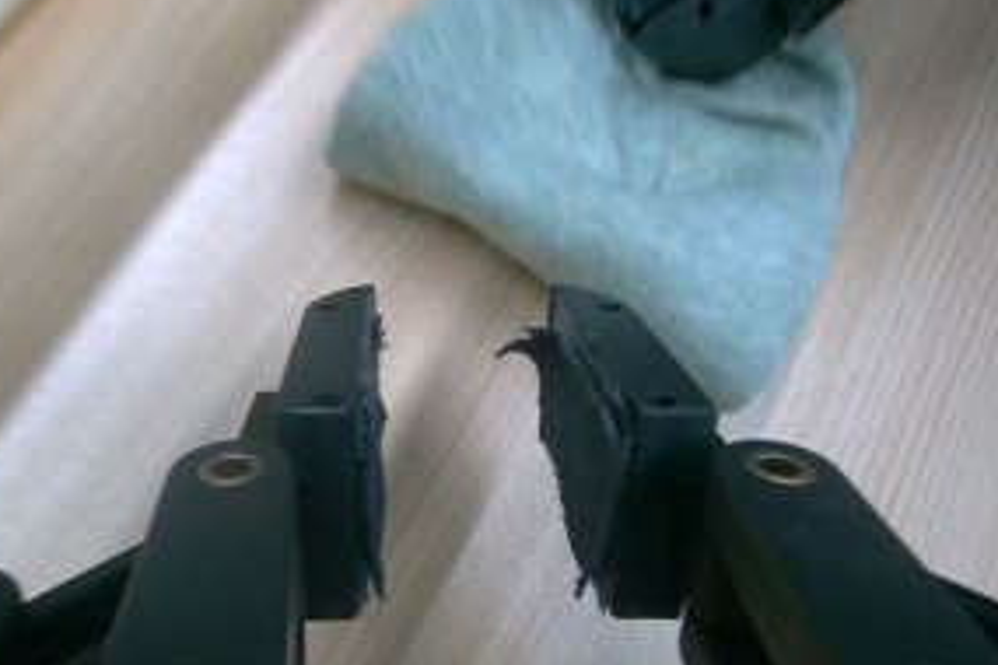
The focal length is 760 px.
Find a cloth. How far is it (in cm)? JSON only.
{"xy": [614, 155], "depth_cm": 12.0}
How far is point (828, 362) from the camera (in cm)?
13.9
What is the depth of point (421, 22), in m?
0.114
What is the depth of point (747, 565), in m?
0.065
